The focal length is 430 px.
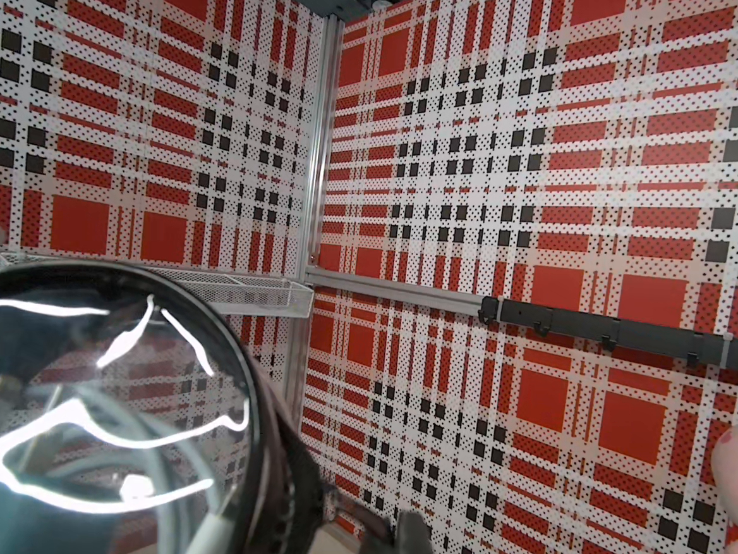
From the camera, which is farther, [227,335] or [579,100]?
[579,100]

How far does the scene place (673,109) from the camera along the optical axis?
49.2 cm

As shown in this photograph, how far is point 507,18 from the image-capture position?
0.651 metres

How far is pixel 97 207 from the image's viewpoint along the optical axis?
2.195 ft

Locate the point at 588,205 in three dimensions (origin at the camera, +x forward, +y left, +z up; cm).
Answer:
(54.9, -28.9, 8.6)

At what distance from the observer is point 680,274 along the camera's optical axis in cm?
47.3

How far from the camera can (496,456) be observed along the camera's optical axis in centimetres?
62.9

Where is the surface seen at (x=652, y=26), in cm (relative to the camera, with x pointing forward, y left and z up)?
(51.6, -34.3, 27.9)

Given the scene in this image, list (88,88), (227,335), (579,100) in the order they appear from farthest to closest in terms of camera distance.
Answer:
(88,88) > (579,100) > (227,335)

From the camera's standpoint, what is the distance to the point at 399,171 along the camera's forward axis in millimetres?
777

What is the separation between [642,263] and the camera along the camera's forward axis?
19.70 inches

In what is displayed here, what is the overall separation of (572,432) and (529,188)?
32.3cm

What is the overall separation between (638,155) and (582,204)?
7.9 centimetres

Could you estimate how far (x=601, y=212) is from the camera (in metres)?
0.537

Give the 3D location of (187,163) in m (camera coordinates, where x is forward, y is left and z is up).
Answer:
(0.757, 0.306, 0.177)

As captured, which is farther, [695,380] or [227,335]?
[695,380]

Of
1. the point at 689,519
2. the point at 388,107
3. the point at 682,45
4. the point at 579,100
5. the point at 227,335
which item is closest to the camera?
the point at 227,335

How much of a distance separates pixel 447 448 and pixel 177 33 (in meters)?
0.771

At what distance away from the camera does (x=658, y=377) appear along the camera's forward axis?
0.485 m

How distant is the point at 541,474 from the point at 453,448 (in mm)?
147

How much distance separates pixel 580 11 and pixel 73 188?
29.22 inches

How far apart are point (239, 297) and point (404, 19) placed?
551mm

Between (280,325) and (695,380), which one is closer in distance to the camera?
(695,380)
